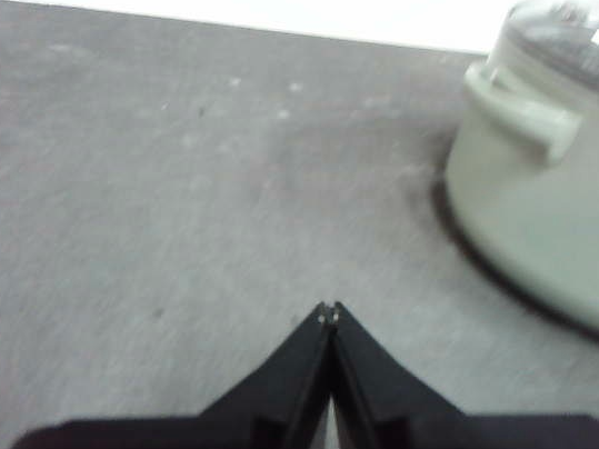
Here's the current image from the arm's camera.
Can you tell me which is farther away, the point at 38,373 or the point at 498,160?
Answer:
The point at 498,160.
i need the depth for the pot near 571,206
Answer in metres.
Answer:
Around 0.255 m.
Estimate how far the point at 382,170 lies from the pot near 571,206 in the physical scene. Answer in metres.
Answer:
Around 0.187 m.
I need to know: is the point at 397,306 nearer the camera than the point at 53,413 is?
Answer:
No.
